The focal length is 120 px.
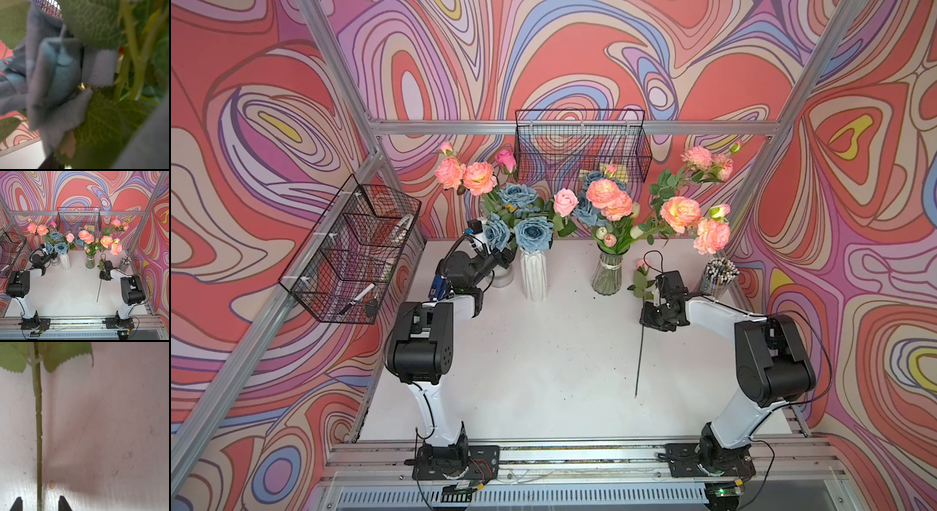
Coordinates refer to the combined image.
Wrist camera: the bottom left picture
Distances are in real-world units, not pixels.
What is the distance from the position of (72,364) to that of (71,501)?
0.345ft

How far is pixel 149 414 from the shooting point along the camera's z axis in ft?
0.349

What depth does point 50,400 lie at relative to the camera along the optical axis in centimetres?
10.0

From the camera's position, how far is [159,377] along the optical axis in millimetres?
105

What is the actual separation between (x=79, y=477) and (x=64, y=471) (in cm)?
1.3

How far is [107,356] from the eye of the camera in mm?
101

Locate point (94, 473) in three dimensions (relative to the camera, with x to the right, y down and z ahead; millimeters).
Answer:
(7, 35, 108)

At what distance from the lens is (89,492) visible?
0.110 m

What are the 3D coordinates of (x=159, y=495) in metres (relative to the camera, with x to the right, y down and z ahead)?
(0.051, 0.048, 0.113)

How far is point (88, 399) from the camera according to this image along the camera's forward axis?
10.2 centimetres

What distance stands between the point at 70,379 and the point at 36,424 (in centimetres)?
4.3

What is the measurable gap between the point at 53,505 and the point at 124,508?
0.057m

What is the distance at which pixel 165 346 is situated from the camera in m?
0.103

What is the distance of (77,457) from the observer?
106mm
